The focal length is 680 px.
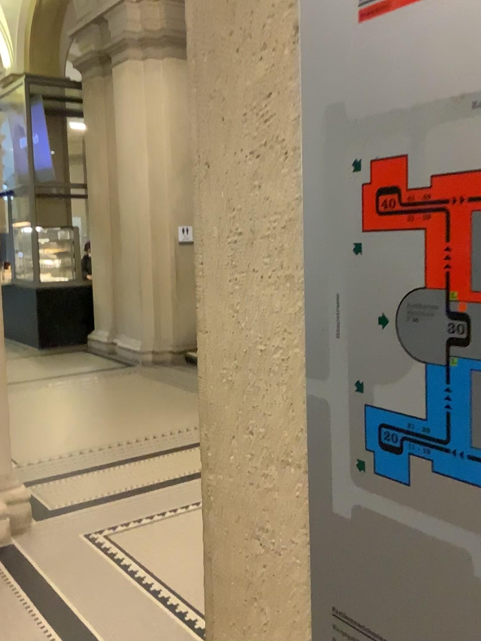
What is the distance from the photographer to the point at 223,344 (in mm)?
723

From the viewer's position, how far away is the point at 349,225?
0.54 meters

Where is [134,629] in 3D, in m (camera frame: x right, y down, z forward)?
(-0.44, 1.28, 2.90)

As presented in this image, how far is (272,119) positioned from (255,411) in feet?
0.94

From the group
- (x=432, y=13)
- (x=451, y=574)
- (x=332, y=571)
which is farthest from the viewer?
(x=332, y=571)

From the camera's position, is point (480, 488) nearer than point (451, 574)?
Yes

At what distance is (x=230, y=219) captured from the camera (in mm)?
693

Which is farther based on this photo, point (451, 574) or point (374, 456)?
point (374, 456)

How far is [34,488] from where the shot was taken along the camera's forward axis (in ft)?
14.6

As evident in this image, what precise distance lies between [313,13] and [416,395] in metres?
0.32

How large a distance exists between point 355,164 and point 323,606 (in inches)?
15.2

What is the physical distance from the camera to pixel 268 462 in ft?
2.25

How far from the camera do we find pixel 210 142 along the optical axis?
713 millimetres

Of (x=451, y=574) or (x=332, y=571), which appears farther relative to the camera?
(x=332, y=571)

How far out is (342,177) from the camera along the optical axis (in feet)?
1.79

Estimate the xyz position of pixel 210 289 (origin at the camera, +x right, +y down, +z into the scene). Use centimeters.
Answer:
(-3, -3, 73)

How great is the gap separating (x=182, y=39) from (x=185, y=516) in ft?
10.9

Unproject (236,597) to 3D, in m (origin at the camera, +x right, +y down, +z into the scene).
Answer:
(0.00, 0.30, 0.76)

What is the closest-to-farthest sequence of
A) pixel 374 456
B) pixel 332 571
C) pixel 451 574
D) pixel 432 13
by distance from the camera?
pixel 432 13, pixel 451 574, pixel 374 456, pixel 332 571

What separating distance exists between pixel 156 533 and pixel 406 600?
11.3 ft

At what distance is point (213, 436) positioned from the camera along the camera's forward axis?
0.75 meters

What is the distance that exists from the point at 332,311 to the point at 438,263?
117 mm

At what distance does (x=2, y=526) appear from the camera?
12.4ft
